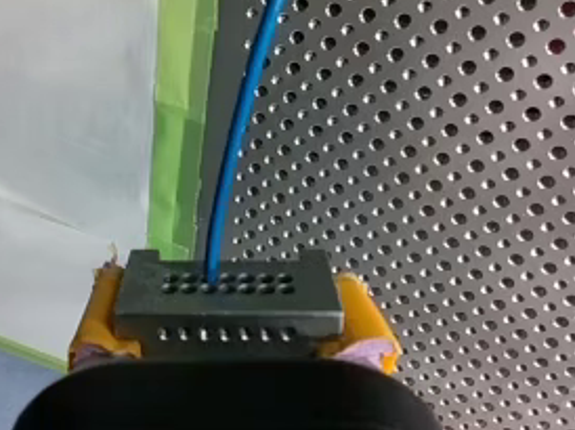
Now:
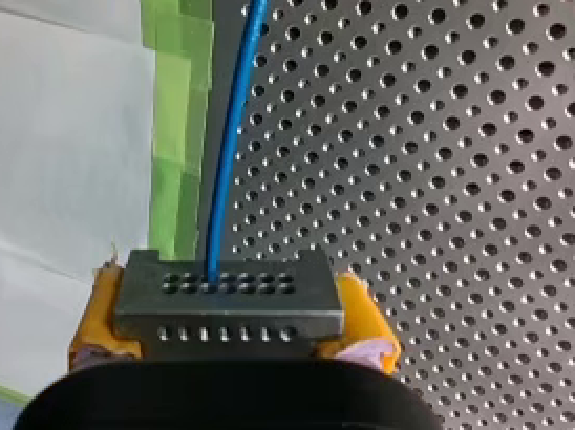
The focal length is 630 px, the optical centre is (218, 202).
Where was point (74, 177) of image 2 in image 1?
[74, 123]
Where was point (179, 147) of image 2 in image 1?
[182, 92]
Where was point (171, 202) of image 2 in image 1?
[173, 150]
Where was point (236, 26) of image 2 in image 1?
out of view
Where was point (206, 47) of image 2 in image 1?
out of view
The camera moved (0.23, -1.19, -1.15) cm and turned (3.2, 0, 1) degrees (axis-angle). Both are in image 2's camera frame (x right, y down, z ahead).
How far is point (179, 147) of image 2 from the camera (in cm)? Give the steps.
In image 1: (182, 92)
Lens distortion: small
Without the rotation = (182, 92) rotated by (-3.2, 0, -1) degrees = (181, 129)
Shift in y = 129 - 147 = -18 px
Pixels from centre = 129 - 202 = -73 px
Depth = (focal length × move down - pixels from centre × move ahead) / shift = (630 × (-1.19) - (-73) × (-1.15)) / (-18) = (-749.7 - 83.95) / (-18) = -833.65 / (-18) = 46.3 cm
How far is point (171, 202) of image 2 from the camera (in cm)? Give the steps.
In image 1: (173, 150)
Lens distortion: small
Without the rotation = (173, 150) rotated by (-3.2, 0, -1) degrees = (173, 186)
Shift in y = 186 - 202 = -16 px
Pixels from centre = 186 - 202 = -16 px
Depth = (focal length × move down - pixels from centre × move ahead) / shift = (630 × (-1.19) - (-16) × (-1.15)) / (-16) = (-749.7 - 18.4) / (-16) = -768.1 / (-16) = 48.0 cm
